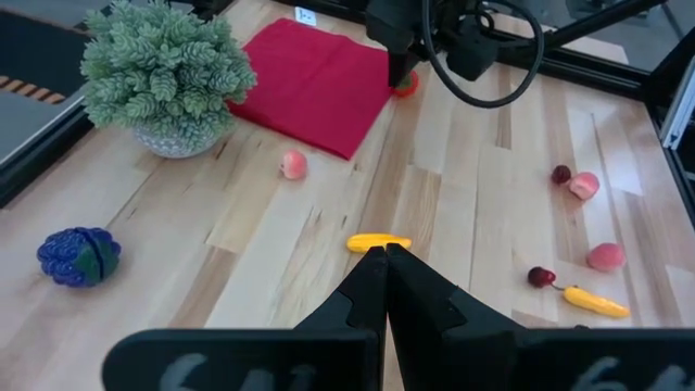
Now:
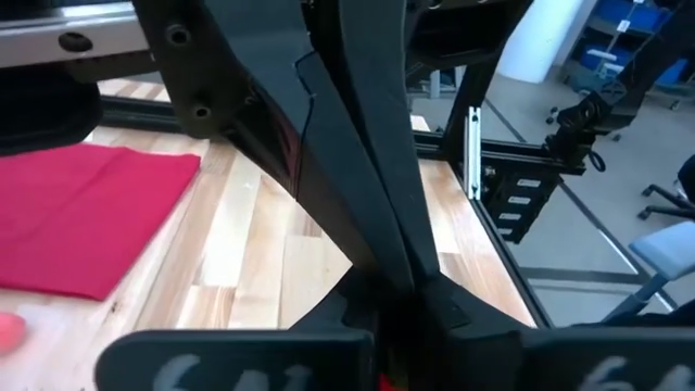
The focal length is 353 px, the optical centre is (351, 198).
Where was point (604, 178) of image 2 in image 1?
out of view
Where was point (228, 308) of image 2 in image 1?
[436, 190]
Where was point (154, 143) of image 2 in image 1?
[365, 37]
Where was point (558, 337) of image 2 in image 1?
on the gripper
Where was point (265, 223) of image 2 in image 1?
[462, 126]
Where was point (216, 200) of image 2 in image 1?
[420, 97]
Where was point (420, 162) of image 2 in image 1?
[614, 97]
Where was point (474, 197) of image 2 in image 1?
[669, 145]
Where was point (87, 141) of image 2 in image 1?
[313, 25]
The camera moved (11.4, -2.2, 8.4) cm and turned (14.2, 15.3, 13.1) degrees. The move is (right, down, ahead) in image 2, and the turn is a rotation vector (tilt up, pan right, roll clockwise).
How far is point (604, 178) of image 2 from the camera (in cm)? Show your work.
Match in image 1: out of view, so can't triangulate
Depth ≈ 273.7 cm
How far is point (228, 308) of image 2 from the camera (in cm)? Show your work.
Match in image 1: (436, 190)
Lens distortion: small
With the camera's turn undone = (436, 190) rotated by (-14.2, -15.3, -13.1) degrees = (347, 269)
Shift in x = 347 − 228 = 119 px
Pixels from centre = 347 − 351 = -4 px
Depth = (focal length × move right − pixels from centre × move ahead) ÷ shift = (353 × 11.4 − (-4) × 8.4) ÷ 119 = (4024.2 − (-33.6)) ÷ 119 = 4057.8 ÷ 119 = 34.1 cm
